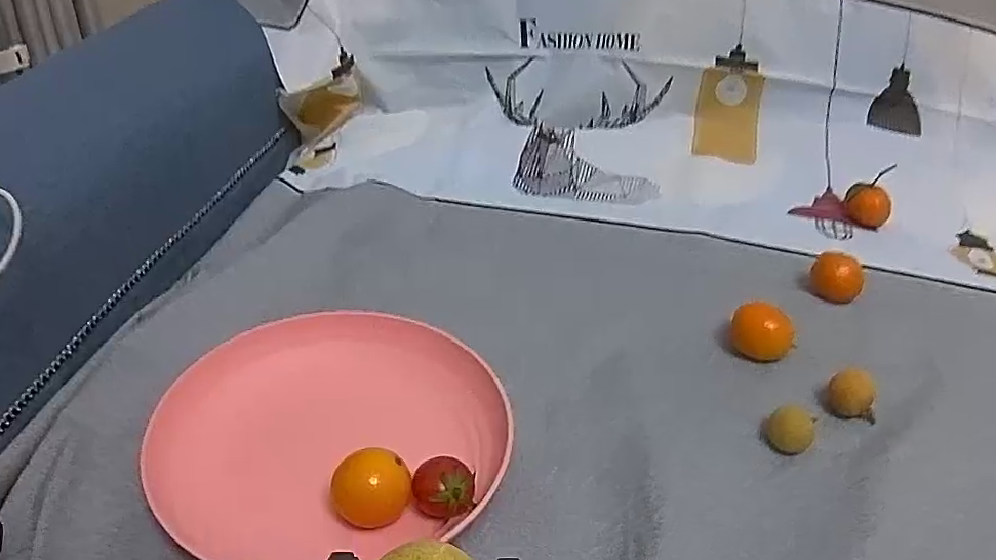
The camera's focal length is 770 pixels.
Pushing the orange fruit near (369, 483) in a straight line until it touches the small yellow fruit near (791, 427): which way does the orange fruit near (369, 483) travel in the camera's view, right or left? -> Right
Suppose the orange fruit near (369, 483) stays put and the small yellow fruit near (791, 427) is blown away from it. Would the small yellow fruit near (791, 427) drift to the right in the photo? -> Yes
